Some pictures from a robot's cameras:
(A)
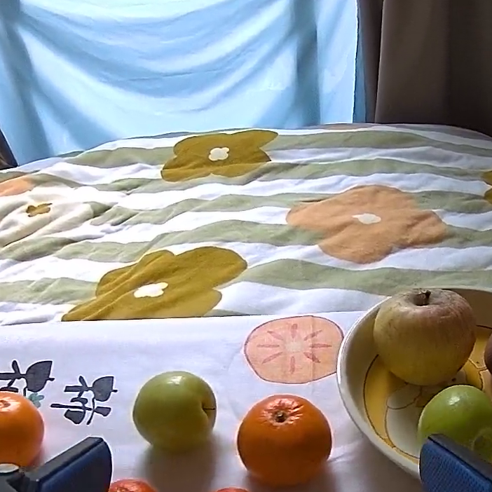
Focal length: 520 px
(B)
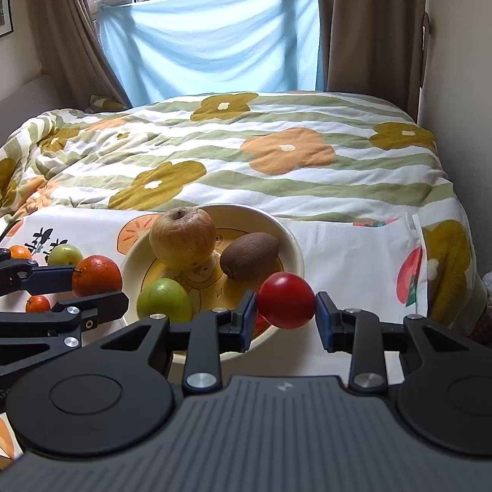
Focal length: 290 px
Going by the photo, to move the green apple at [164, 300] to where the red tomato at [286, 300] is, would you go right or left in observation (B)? right
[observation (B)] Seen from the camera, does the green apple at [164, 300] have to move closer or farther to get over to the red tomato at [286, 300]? closer
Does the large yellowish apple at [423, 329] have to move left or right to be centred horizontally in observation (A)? left
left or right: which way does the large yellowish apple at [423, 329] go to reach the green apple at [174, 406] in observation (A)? left
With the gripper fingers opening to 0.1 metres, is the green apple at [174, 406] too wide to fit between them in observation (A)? no
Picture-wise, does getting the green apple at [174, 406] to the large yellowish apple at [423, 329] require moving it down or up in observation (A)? up
